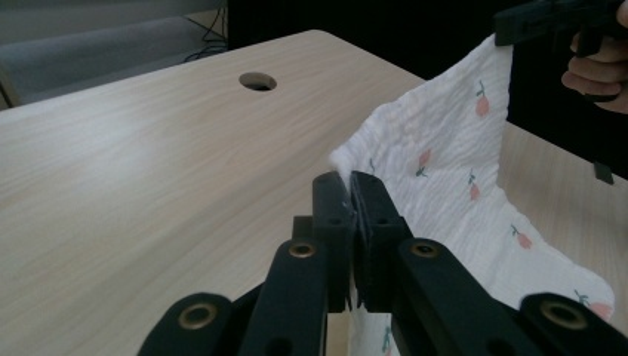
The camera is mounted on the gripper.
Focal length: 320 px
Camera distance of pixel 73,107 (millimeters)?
around 314 mm
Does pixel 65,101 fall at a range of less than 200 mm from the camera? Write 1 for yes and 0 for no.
0
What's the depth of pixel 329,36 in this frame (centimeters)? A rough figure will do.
around 59 cm
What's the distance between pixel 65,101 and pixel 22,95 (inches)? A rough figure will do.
around 49 in
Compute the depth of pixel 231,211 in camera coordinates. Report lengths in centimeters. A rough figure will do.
around 27 cm
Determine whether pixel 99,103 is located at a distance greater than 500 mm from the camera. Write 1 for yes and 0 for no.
0
